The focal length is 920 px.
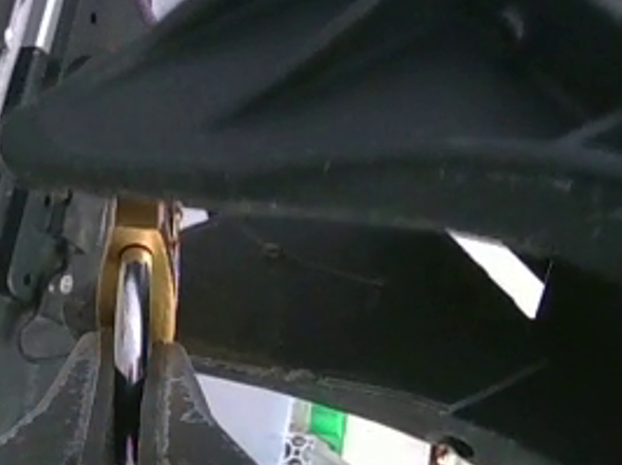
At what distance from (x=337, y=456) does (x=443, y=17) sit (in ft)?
2.788

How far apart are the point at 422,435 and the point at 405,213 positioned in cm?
6.5

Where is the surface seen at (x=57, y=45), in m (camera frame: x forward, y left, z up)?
(0.438, 0.124, 0.092)

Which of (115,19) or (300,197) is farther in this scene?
(115,19)

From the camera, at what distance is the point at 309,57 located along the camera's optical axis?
13.6 cm

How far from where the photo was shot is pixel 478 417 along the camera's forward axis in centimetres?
16.5

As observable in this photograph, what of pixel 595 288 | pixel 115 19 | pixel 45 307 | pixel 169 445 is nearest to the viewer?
pixel 169 445

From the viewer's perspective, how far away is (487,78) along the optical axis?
0.449ft

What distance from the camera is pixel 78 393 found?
110mm

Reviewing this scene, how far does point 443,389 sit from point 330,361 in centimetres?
2.0

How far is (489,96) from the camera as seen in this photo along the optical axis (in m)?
0.135

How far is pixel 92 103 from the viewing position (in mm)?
140

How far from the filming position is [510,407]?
0.167m

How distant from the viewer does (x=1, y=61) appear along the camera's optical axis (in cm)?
40.5

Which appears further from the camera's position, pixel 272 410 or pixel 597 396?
pixel 272 410

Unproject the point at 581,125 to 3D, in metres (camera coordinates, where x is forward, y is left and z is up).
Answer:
(0.130, -0.036, 0.014)

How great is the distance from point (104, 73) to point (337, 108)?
0.126 ft

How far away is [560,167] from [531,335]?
0.067 m

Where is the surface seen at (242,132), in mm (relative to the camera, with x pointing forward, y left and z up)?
(134, 10, 15)

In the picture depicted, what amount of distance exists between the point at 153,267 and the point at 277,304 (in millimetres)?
39

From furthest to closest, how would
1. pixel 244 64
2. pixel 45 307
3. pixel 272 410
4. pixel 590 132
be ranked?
pixel 272 410
pixel 45 307
pixel 244 64
pixel 590 132

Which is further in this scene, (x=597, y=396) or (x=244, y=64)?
(x=597, y=396)

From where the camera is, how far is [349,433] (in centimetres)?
101.5
